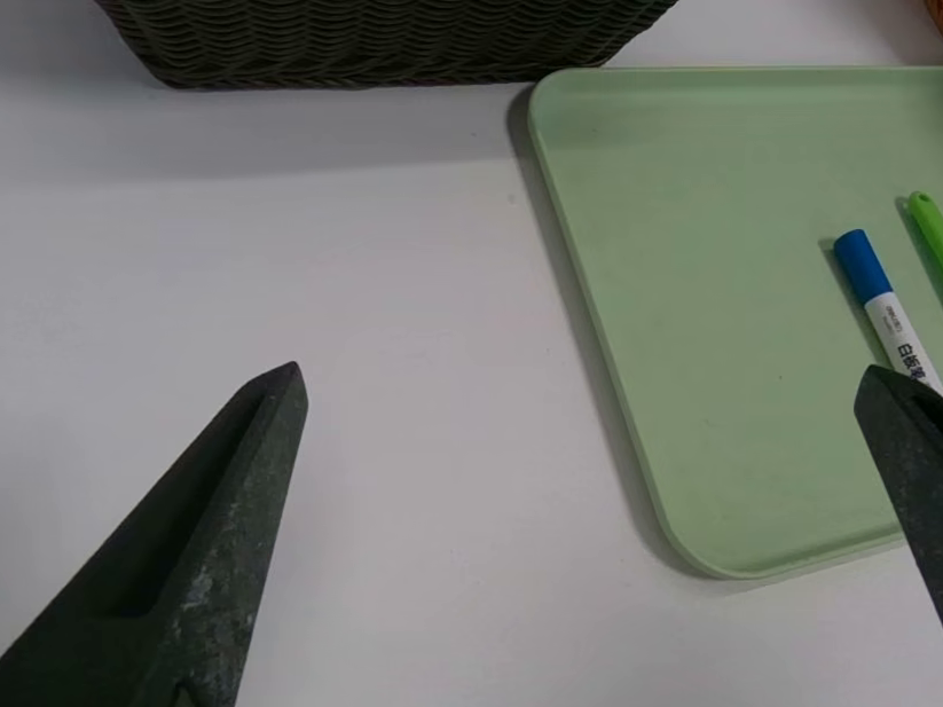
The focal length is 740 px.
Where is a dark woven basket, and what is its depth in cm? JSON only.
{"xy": [210, 42], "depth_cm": 30.4}
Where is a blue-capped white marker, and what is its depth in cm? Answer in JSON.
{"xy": [851, 246], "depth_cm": 37.6}
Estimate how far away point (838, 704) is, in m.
0.297
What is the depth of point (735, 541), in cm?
31.2
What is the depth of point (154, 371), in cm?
28.7
